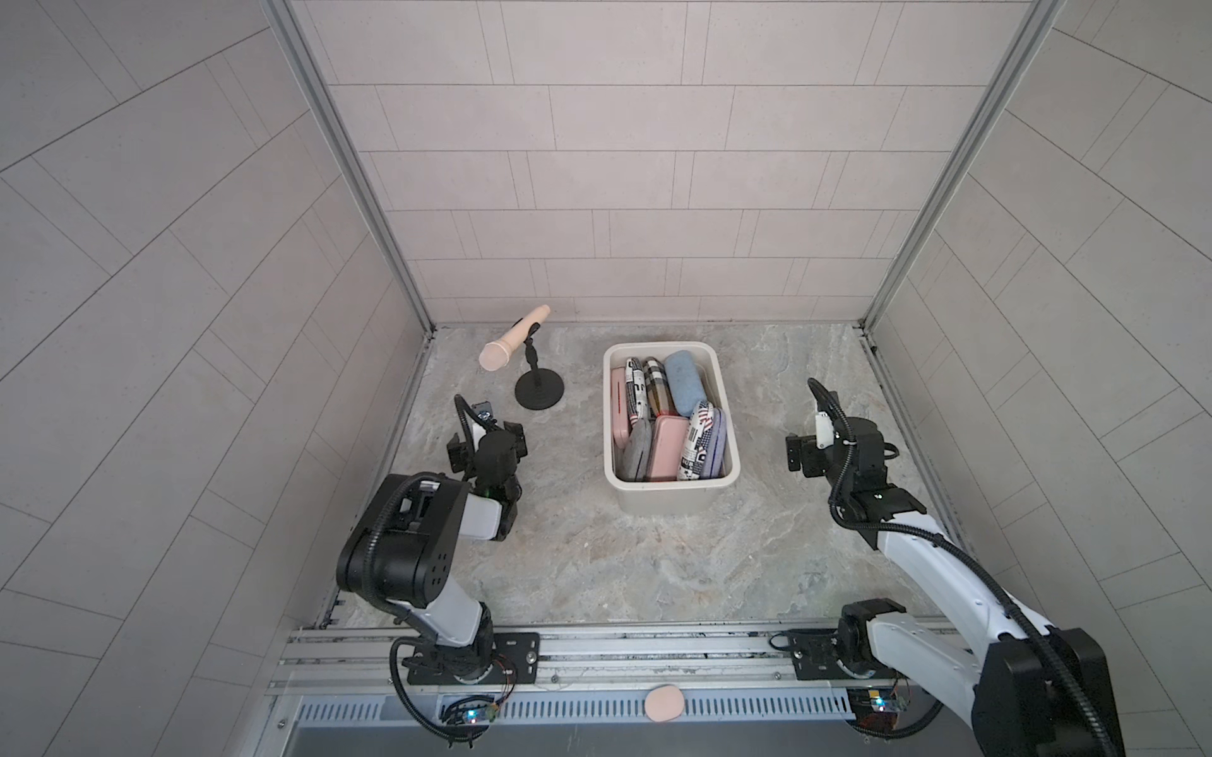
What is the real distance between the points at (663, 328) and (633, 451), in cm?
48.8
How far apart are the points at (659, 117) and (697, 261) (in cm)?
34.8
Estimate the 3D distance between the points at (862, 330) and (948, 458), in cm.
40.1
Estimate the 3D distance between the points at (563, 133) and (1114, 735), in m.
1.049
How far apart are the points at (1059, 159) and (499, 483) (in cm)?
100.1
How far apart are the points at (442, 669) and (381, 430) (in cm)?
55.8
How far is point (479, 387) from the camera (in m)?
1.092
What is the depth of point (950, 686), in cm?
50.1
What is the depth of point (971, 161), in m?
0.897
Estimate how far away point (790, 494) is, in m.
0.928
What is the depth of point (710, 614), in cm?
78.7
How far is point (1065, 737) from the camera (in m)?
0.384
